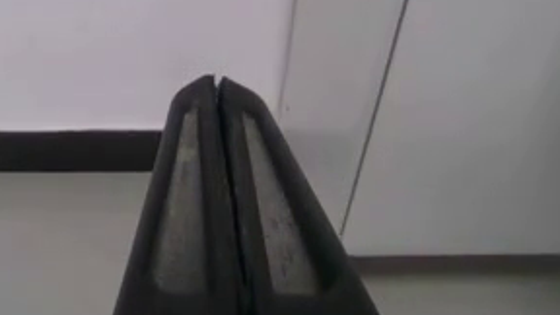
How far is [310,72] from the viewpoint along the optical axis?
1.863 feet

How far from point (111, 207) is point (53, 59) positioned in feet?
0.56

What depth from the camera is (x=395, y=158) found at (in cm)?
48.0

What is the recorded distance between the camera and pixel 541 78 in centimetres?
45.7

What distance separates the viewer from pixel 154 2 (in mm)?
588

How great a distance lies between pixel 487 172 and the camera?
0.51 metres

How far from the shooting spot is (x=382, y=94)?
0.43 meters

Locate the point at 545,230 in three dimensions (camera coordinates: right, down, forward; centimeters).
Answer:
(21.8, 6.0, 58.5)

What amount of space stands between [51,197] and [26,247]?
6.8 centimetres

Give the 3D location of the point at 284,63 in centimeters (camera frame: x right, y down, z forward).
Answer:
(0.2, -9.8, 66.2)

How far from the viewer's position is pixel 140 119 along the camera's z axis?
0.67m

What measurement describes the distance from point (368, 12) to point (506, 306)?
400 mm

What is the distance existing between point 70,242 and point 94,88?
6.33 inches

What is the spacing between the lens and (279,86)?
2.229 feet

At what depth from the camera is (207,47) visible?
63.2 cm

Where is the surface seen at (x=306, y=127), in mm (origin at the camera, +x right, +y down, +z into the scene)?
(20, -28, 585)

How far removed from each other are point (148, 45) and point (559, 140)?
36.2 cm

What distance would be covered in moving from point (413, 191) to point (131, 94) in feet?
0.99
